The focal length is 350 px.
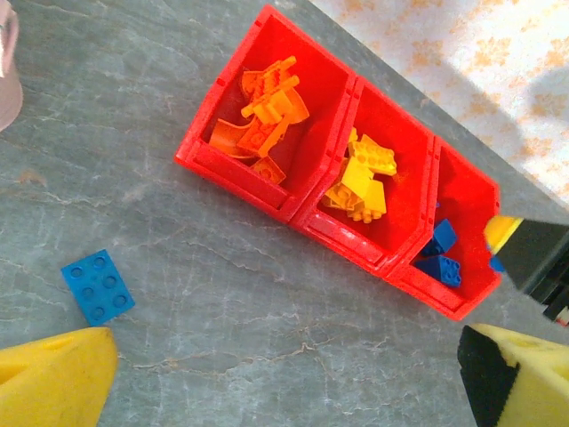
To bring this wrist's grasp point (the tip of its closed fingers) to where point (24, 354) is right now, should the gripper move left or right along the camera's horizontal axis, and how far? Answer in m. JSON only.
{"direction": "left", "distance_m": 0.057}

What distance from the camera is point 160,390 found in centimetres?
26.4

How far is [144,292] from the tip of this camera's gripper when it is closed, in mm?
219

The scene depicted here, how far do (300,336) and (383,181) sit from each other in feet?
0.713

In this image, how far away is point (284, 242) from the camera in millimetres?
359

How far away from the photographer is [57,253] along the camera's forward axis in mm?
260

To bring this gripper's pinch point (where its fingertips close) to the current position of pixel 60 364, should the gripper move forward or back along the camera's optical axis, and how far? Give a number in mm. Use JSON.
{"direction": "back", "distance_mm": 19}

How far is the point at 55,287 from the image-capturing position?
0.253 m

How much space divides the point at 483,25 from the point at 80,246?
0.588 metres

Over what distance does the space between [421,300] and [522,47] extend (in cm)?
41.6

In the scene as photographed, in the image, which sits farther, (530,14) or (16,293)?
(530,14)

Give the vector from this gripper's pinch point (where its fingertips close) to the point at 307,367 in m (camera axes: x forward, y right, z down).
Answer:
(0.233, 0.024, 0.109)

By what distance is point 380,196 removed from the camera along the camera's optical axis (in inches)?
15.72

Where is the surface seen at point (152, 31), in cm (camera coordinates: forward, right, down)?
(36.6, -13.5, -19.3)

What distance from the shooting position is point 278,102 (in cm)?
30.4

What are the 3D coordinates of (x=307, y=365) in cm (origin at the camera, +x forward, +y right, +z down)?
(32.8, 2.5, 14.2)

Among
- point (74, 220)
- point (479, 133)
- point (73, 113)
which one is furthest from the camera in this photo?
point (479, 133)

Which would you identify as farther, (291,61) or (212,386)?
(291,61)

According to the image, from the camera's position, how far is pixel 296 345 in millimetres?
328

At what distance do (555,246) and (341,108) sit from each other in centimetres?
21.3

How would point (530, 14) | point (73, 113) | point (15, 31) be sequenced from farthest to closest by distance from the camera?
1. point (530, 14)
2. point (73, 113)
3. point (15, 31)

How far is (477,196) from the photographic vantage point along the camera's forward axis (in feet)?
1.491

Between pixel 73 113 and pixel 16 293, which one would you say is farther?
pixel 73 113

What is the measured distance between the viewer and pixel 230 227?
1.101 ft

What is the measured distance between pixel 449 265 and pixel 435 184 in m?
0.098

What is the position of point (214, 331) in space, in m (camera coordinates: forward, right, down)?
(0.297, -0.056, 0.100)

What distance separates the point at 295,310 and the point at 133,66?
28.8 centimetres
